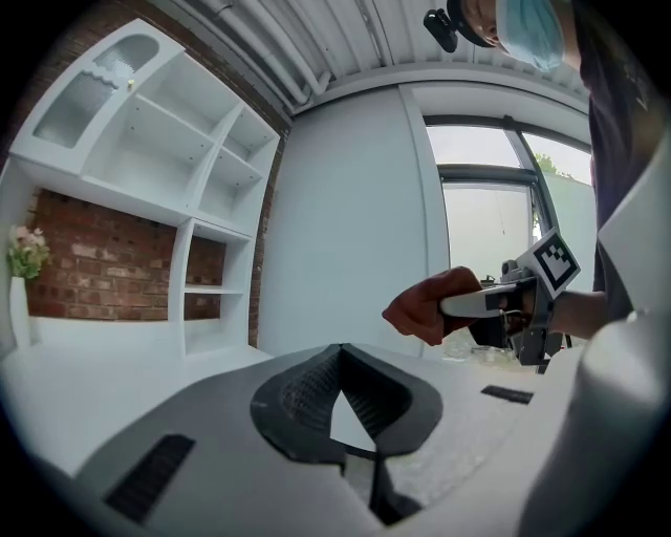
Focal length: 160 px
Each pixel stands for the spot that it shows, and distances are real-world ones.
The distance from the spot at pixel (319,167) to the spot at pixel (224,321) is 115 cm.
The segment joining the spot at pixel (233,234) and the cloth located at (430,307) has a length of 73 cm.
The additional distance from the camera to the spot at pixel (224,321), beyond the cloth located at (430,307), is 51 cm.
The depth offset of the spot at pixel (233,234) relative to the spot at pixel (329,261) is -29 cm.
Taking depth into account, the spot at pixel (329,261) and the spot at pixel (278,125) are 140 cm apart.
